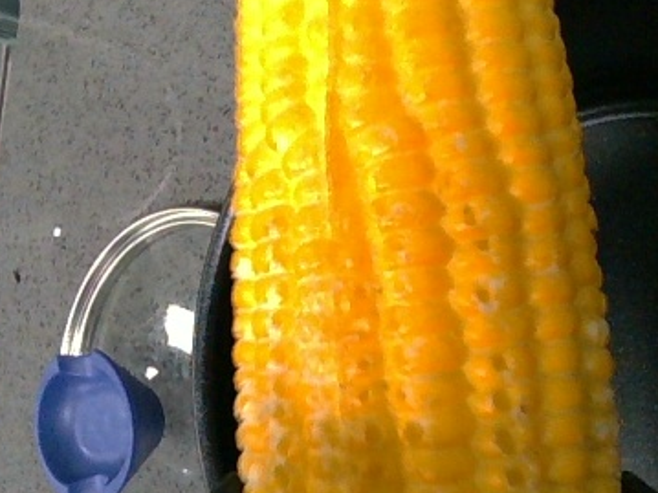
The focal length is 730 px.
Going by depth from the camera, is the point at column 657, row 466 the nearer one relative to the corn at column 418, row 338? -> No
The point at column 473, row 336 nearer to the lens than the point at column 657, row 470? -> Yes
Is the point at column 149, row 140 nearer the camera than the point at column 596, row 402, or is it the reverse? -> The point at column 596, row 402
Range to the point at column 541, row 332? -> About 7.8cm
